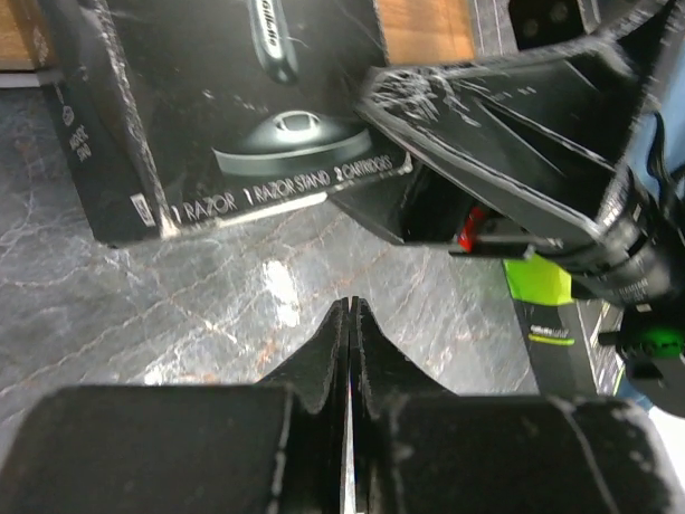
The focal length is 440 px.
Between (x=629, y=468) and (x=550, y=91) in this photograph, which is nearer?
(x=629, y=468)

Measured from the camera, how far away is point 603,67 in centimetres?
13.8

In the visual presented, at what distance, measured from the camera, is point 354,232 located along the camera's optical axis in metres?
0.24

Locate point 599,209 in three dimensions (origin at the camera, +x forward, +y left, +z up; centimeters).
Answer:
(12.8, -7.7, 1.4)

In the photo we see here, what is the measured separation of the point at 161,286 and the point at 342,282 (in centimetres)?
9.4

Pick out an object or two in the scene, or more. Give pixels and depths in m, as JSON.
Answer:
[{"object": "box", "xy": [237, 96], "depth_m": 0.114}]

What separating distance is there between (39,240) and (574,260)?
0.702 feet

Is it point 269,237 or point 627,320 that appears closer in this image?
point 269,237

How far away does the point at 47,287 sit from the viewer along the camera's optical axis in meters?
0.14

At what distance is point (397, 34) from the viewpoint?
0.24 meters

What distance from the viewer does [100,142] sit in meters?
0.10

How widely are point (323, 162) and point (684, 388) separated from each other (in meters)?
0.22

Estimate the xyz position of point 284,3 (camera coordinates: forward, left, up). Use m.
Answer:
(0.126, 0.017, 0.074)

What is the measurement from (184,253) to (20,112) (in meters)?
0.07

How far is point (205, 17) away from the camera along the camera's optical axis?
109mm

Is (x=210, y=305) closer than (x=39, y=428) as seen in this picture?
No

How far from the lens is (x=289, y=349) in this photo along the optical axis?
0.675 feet

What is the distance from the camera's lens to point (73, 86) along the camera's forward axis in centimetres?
9.9
